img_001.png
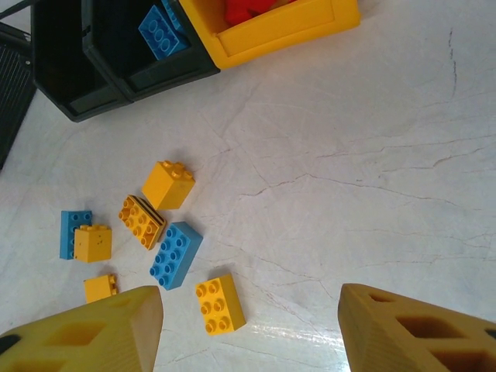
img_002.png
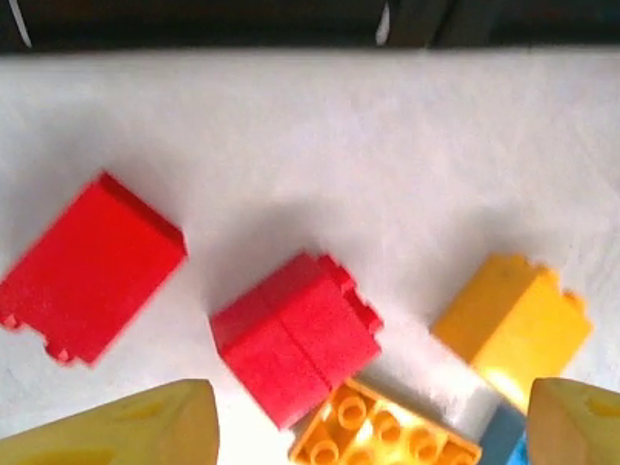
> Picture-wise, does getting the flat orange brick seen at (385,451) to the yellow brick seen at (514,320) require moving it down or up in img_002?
up
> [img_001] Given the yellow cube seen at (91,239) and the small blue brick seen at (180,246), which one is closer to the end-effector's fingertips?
small blue brick
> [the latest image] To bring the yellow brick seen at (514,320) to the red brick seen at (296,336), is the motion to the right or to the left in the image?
left
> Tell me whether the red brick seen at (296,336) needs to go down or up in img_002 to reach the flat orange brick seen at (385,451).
down
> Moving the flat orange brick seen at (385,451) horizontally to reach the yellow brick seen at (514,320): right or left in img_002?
right
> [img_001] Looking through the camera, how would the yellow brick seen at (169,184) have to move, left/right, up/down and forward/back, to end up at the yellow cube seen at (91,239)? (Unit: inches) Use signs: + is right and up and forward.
(-4.5, -2.7, +3.0)
